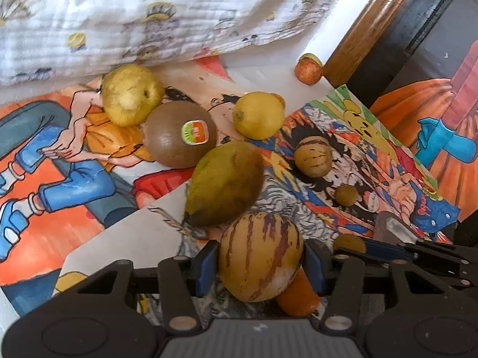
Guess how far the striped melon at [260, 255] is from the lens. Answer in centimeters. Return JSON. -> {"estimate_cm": 12}
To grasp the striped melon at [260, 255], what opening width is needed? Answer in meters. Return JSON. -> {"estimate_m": 0.04}
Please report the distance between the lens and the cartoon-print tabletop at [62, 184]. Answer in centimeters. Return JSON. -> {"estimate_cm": 14}
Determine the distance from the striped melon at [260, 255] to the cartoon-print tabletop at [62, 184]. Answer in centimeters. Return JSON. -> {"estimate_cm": 13}
